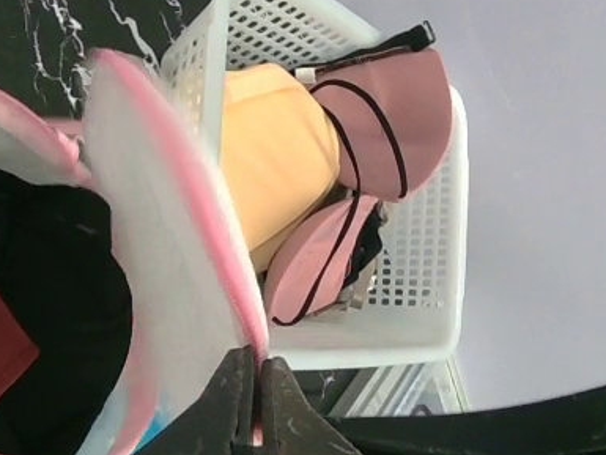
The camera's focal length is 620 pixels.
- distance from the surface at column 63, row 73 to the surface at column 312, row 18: 18 cm
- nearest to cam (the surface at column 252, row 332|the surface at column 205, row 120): the surface at column 252, row 332
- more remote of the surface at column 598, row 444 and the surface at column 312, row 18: the surface at column 312, row 18
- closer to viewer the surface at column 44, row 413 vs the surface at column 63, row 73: the surface at column 44, row 413
